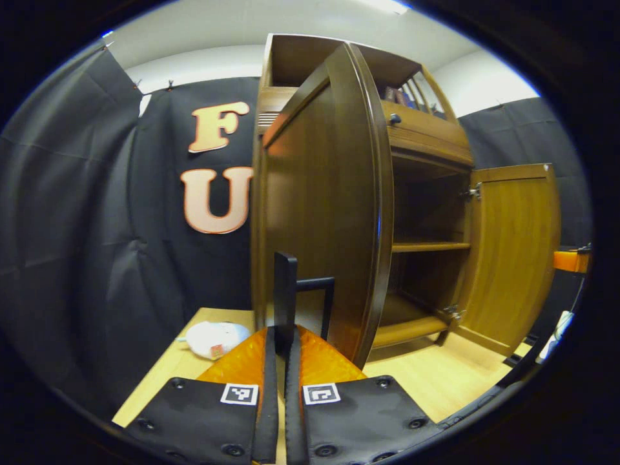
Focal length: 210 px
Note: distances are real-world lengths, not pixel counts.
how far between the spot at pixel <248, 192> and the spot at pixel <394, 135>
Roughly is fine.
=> Around 62 cm, point to point.
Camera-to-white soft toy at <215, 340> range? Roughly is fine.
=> That's 44 cm.
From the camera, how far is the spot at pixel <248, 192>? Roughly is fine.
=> I'd estimate 81 cm.
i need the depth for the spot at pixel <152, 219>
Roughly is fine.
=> It's 75 cm away.
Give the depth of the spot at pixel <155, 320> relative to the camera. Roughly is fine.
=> The camera is 68 cm from the spot at pixel <155, 320>.
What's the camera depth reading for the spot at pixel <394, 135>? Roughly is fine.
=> It's 38 cm away.
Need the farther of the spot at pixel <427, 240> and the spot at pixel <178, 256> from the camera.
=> That's the spot at pixel <178, 256>.
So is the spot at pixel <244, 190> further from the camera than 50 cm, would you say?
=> yes
